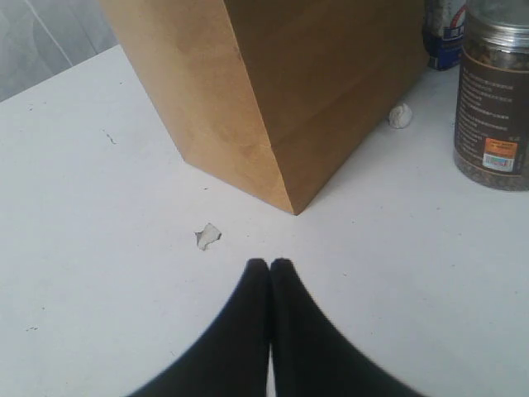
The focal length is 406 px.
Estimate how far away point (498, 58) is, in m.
0.23
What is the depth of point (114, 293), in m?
0.30
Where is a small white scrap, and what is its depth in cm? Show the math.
Pixel: (208, 236)
Endpoints: (196, 244), (216, 228)
Apparent size = sqrt((216 - 196)^2 + (244 - 228)^2) = 26 px
Physical size: about 2.0 cm
Distance = focal length * physical size / apparent size = 406 * 2.0 / 26 = 31.2 cm
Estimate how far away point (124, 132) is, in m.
0.47
